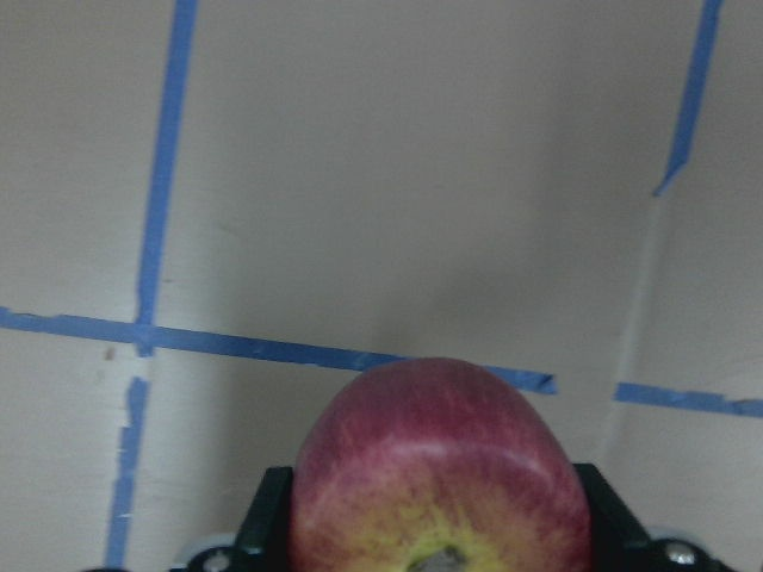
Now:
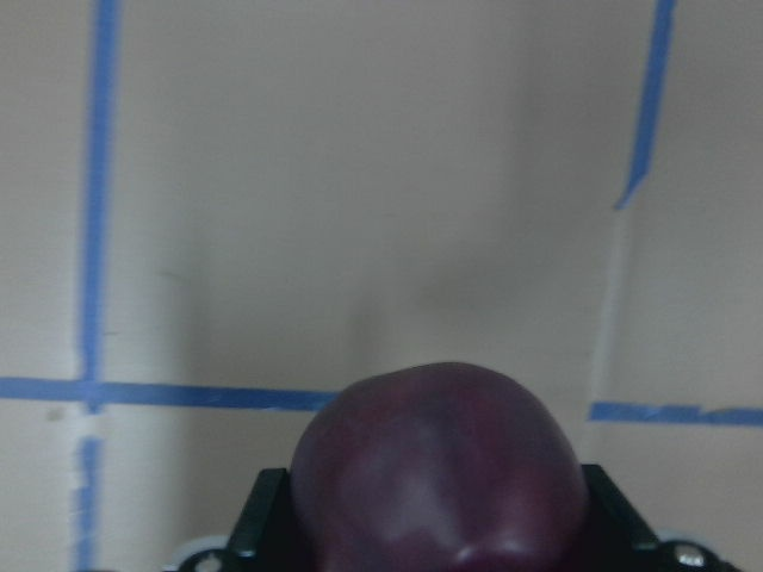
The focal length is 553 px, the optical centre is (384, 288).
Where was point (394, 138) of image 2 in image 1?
[445, 114]
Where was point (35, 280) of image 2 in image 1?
[101, 226]
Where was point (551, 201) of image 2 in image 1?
[591, 184]
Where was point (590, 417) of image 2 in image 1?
[617, 397]
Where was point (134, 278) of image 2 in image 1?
[193, 230]
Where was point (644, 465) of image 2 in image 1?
[666, 449]
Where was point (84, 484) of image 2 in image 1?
[129, 423]
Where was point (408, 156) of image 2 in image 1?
[457, 132]
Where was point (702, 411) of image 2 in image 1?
[726, 400]
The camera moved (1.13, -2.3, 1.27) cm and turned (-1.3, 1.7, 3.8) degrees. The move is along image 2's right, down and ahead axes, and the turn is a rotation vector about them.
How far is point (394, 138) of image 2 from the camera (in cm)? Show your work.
Match in image 1: (445, 114)
Lens distortion: small
With the camera's turn undone = (445, 114) rotated by (1.3, -1.7, -3.8) degrees = (417, 97)
Parallax in y = 97 − 138 = -41 px
Pixels from centre = 97 − 288 = -191 px
Depth = (focal length × move down − pixels from centre × move ahead) / parallax = (553 × (-2.3) − (-191) × 1.27) / (-41) = (-1271.9 − (-242.57)) / (-41) = -1029.33 / (-41) = 25.1 cm
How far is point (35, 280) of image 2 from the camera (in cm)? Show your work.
Match in image 1: (101, 226)
Lens distortion: small
With the camera's turn undone = (101, 226) rotated by (1.3, -1.7, -3.8) degrees = (75, 232)
Parallax in y = 232 − 280 = -48 px
Pixels from centre = 232 − 288 = -56 px
Depth = (focal length × move down − pixels from centre × move ahead) / parallax = (553 × (-2.3) − (-56) × 1.27) / (-48) = (-1271.9 − (-71.12)) / (-48) = -1200.78 / (-48) = 25.0 cm
